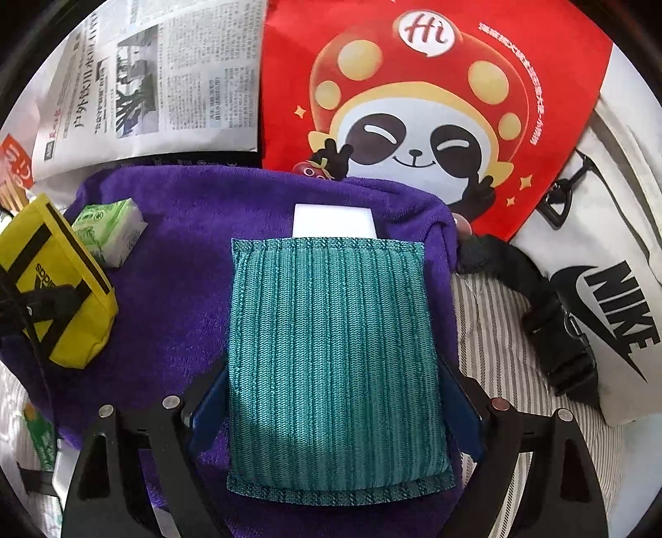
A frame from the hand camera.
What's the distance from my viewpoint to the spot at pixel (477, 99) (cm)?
Looks like 10.8 cm.
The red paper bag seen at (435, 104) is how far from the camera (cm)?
Approximately 11.9 cm.
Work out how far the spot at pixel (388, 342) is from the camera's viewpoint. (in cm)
About 9.6 cm.
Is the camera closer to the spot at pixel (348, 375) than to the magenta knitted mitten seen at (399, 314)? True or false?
The camera can't see the magenta knitted mitten from here.
